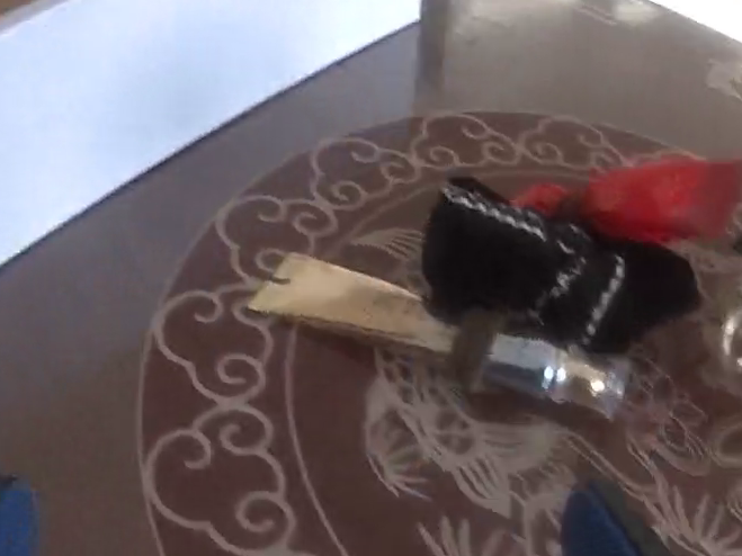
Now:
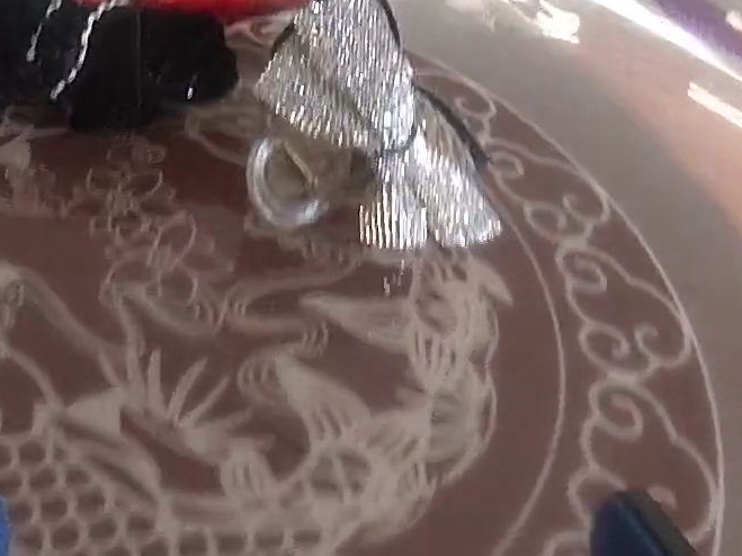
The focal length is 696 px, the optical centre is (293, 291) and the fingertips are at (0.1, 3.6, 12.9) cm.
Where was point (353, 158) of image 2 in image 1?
out of view
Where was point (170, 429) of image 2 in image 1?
[698, 547]
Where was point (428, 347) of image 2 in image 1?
out of view
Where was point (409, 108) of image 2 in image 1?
out of view
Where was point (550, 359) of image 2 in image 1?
out of view
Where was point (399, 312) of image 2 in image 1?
out of view
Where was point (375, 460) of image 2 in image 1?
out of view
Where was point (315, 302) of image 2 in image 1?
out of view
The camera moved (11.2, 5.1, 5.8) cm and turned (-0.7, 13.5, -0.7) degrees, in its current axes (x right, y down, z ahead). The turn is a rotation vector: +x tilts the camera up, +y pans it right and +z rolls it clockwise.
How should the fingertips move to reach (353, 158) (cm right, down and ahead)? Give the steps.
Same point in image 1: out of view, so can't triangulate
Depth by eye ≈ 18.5 cm
Right of the camera = (x - centre x) * depth / focal length = (353 - 293) * 18.5 / 696 = 1.6 cm
Down from the camera = (y - centre y) * depth / focal length = (158 - 291) * 18.5 / 696 = -3.5 cm
Offset = (right, down, depth) - fingertips = (1.6, -3.5, 18.5) - (0.1, 3.6, 12.9) = (1.5, -7.1, 5.6) cm
Between the fingers? no
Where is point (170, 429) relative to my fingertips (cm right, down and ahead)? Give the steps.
Same point in image 1: (698, 547)
Lens distortion: too large to triangulate
Depth by eye ≈ 15.6 cm
Right of the camera = (x - centre x) * depth / focal length = (170 - 293) * 15.6 / 696 = -2.8 cm
Down from the camera = (y - centre y) * depth / focal length = (429 - 291) * 15.6 / 696 = 3.1 cm
Offset = (right, down, depth) - fingertips = (-2.8, 3.1, 15.6) - (0.1, 3.6, 12.9) = (-2.9, -0.5, 2.7) cm
Between the fingers? no
